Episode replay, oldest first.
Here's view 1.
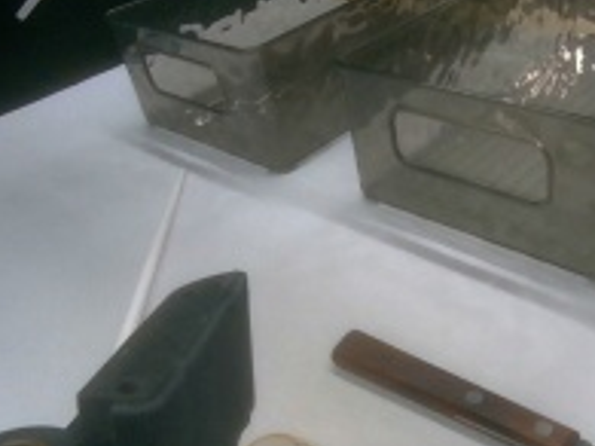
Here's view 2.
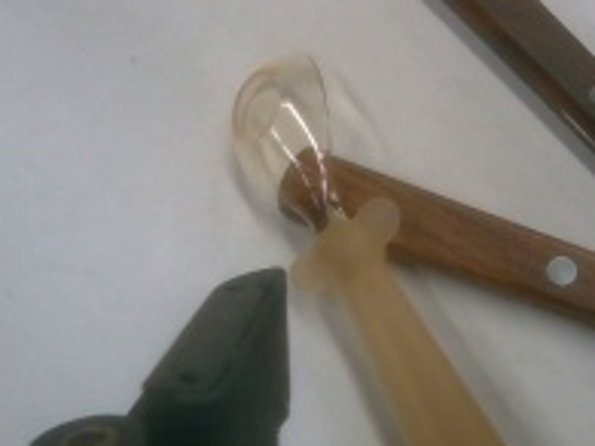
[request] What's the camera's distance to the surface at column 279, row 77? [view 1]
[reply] about 0.374 m
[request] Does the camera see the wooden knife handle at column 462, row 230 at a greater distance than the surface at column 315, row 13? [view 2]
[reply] no
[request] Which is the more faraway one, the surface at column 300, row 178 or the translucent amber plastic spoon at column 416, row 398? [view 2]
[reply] the surface at column 300, row 178
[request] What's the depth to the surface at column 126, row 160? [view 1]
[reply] about 0.455 m
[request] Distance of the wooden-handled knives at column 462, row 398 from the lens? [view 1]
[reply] about 0.224 m
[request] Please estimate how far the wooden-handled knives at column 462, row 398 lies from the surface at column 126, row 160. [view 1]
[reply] about 0.302 m
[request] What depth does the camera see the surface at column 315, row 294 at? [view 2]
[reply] about 0.142 m
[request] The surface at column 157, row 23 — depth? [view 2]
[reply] about 0.181 m
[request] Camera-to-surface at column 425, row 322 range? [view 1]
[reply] about 0.274 m
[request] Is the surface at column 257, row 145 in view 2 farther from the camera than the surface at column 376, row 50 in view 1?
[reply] no
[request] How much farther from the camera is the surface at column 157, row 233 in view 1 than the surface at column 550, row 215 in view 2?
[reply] 0.229 m
